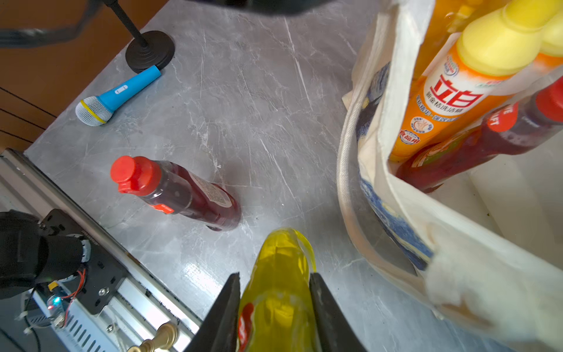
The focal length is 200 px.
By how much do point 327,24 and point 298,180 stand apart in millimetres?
360

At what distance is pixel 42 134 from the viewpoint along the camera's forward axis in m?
0.44

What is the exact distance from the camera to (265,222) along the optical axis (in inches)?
13.10

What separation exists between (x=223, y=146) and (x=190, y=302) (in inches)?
9.89

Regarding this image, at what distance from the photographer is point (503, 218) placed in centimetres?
27.4

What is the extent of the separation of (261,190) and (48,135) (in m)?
0.50

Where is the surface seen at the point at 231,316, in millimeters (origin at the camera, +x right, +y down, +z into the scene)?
(-16, 50, 73)

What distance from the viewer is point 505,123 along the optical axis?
0.17m

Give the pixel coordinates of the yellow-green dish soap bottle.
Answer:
(283, 268)

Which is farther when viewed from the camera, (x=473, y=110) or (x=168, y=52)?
(x=168, y=52)

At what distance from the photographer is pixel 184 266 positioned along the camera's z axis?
1.065 feet

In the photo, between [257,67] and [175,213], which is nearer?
[175,213]

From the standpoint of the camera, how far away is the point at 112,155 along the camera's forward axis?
1.326ft

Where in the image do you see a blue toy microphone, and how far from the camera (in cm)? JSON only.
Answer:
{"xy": [118, 94], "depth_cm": 41.8}

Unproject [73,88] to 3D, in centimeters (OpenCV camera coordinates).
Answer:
(-47.9, -18.5, 46.6)

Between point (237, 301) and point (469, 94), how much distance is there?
0.838 ft

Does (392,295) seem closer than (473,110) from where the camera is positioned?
No

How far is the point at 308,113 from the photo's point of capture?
390 mm

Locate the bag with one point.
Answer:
[396,198]

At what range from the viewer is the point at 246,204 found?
0.35 m
